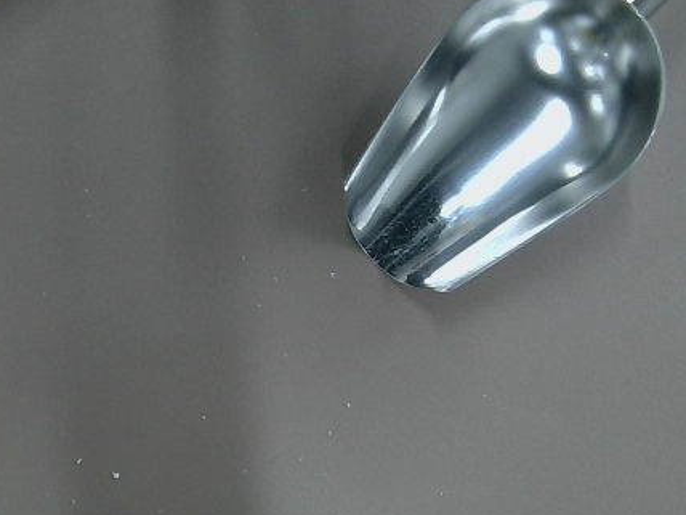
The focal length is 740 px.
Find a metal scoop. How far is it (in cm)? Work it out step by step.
Pixel: (529, 109)
Edge pixels: (452, 27), (627, 168)
Size in the image = √((627 - 452)² + (168 - 27)²) = 225 px
Physical size ≈ 9.6 cm
Distance from the camera = focal length × physical size / size in the image = 740 × 9.6 / 225 = 31.6 cm
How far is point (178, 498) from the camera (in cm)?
36.3
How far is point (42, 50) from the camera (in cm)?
35.9
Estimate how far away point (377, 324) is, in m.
0.356
